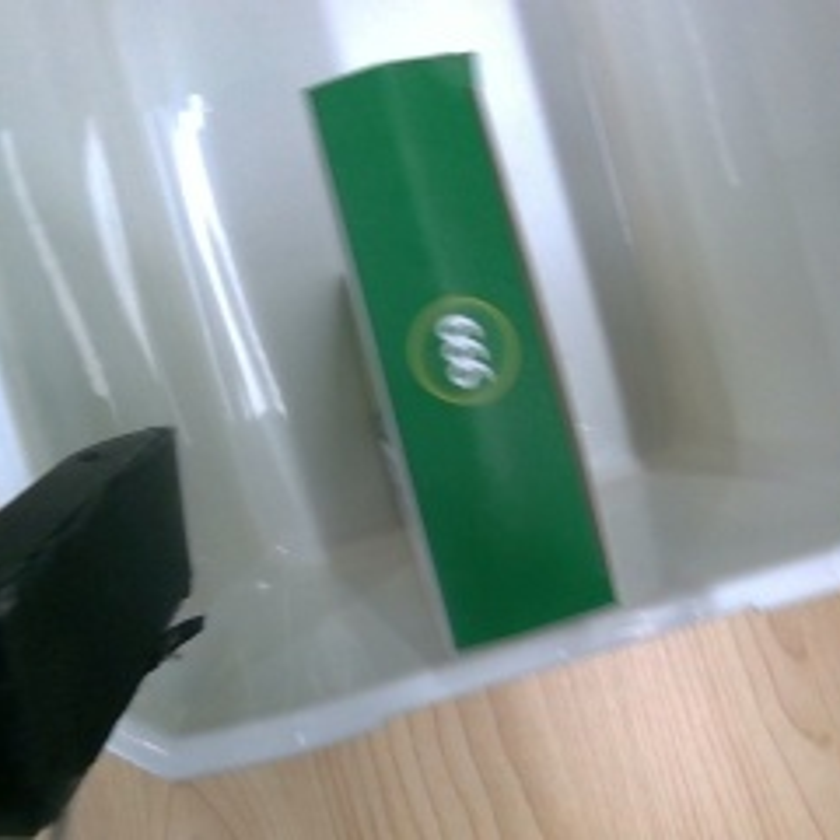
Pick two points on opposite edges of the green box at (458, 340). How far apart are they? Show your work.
Real span: about 9.6 cm
Edges: (386, 64), (533, 626)
Span in pixels = sqrt((533 - 386)^2 + (626 - 64)^2) = 581 px
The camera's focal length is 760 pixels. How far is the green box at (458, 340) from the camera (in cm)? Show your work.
Distance from the camera = focal length * real span / span in pixels = 760 * 9.6 / 581 = 12.6 cm
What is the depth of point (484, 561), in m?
0.127
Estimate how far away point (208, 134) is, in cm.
25.4
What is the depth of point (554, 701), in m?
0.269
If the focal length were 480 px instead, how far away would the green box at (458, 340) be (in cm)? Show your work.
Distance from the camera = focal length * real span / span in pixels = 480 * 9.6 / 581 = 7.9 cm
